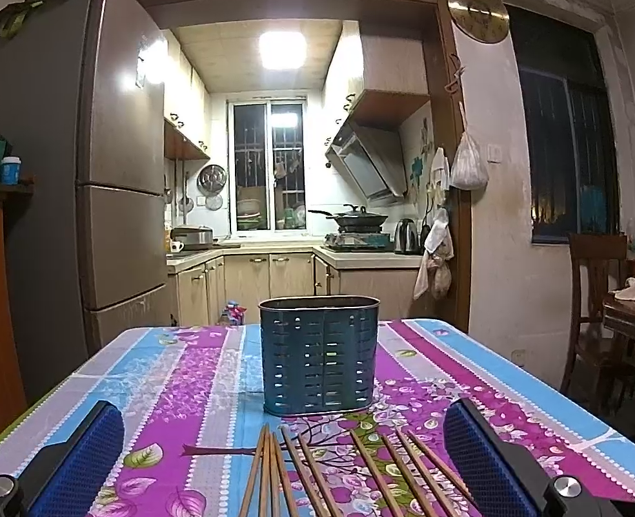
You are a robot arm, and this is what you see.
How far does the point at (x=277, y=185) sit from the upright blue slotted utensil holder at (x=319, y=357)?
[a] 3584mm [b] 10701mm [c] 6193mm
[a] 3584mm
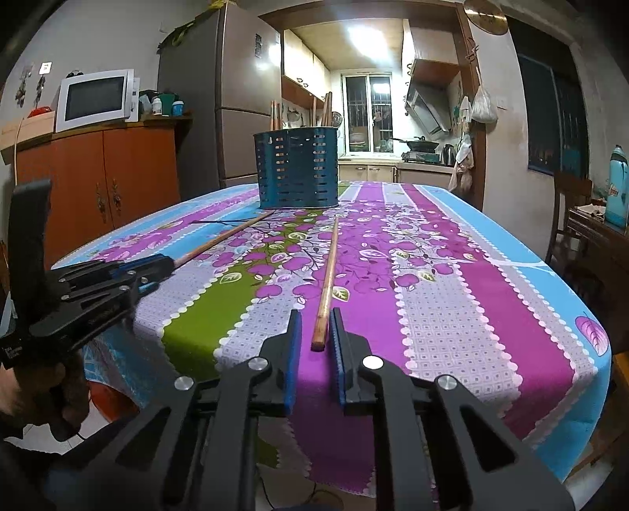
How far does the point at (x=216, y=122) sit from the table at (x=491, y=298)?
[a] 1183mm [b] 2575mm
[a] 1183mm
